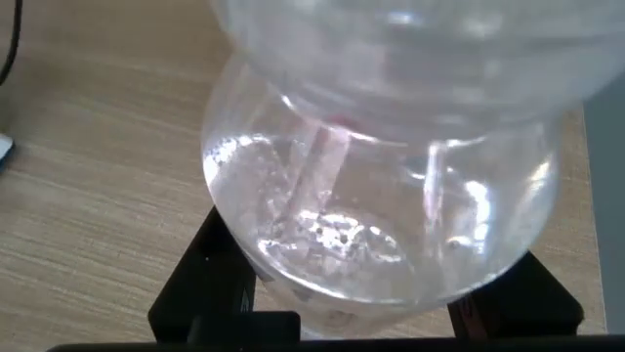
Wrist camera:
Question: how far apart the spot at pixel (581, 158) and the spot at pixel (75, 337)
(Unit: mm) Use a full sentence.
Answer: The Euclidean distance from the spot at pixel (581, 158) to the spot at pixel (75, 337) measures 395 mm.

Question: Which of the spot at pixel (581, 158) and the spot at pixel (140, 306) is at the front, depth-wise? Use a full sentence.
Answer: Of the spot at pixel (581, 158) and the spot at pixel (140, 306), the shallower in depth is the spot at pixel (140, 306).

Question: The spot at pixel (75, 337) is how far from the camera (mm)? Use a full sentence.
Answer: The spot at pixel (75, 337) lies at roughly 208 mm from the camera.

